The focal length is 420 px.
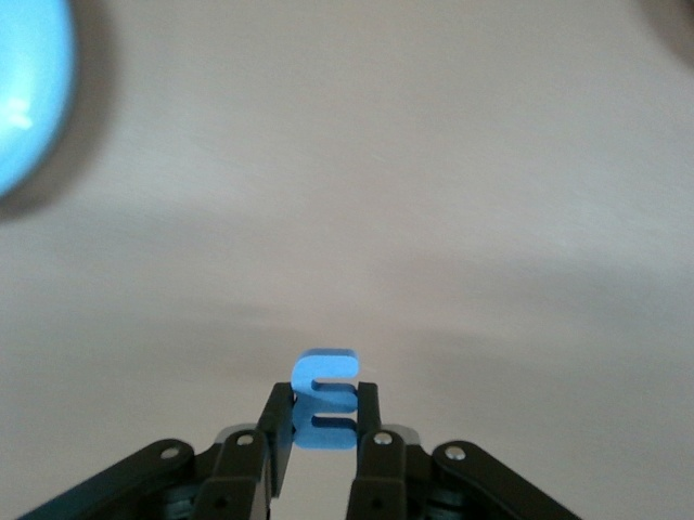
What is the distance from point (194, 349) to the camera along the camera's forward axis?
0.859 ft

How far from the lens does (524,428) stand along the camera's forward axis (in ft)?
0.85

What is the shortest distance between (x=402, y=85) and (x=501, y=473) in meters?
0.21

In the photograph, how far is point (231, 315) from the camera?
259mm

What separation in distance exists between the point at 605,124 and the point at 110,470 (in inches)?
11.01

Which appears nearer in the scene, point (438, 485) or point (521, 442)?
point (438, 485)

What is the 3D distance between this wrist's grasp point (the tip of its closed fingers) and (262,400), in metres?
0.11

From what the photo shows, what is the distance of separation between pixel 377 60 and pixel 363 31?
0.70 inches

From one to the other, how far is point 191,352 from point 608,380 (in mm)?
258

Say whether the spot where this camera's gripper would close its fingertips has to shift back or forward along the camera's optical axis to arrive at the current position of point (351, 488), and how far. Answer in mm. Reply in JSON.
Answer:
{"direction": "back", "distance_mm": 74}

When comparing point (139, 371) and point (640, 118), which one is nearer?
point (640, 118)

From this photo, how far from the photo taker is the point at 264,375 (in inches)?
10.31

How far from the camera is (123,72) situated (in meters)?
0.24

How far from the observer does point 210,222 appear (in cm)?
25.3

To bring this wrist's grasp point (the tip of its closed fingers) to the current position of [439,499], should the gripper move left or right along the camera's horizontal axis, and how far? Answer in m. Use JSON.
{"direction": "right", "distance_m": 0.033}

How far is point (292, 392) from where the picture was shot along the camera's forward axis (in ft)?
0.50

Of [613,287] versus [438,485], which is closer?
[438,485]

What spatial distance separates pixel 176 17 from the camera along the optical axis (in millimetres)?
241

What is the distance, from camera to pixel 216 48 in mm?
243

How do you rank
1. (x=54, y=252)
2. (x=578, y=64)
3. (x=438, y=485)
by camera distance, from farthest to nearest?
(x=54, y=252) > (x=578, y=64) > (x=438, y=485)

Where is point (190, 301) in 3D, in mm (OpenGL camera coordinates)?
(-99, -23, -259)

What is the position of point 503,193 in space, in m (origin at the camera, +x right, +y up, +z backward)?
(0.090, 0.042, -0.245)

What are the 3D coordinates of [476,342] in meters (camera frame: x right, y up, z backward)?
(0.077, -0.048, -0.255)

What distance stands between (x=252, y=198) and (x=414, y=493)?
0.622 feet

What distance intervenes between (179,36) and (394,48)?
0.12 metres

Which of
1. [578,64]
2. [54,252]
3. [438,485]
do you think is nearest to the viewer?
[438,485]

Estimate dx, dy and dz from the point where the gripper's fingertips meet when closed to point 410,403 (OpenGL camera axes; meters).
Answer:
(0.048, -0.024, -0.096)
